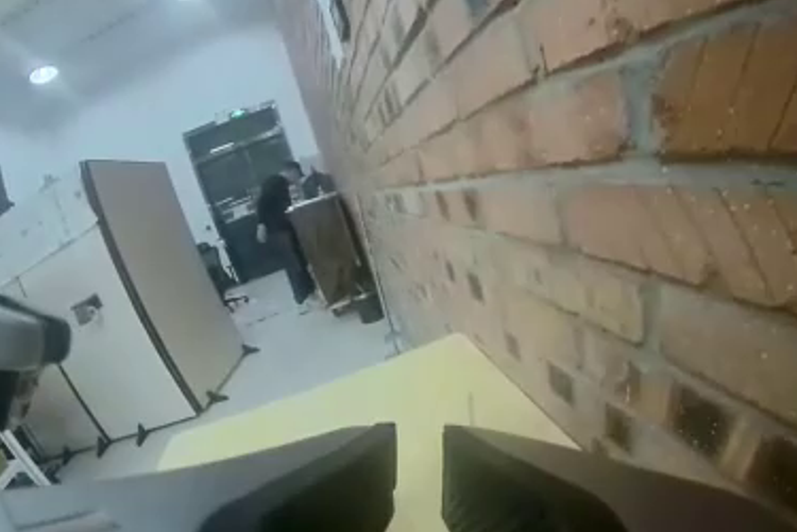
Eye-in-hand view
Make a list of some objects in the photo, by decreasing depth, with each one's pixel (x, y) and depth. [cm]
wooden desk: [324, 233]; 269.8 cm
white partition panel: [137, 205]; 177.7 cm

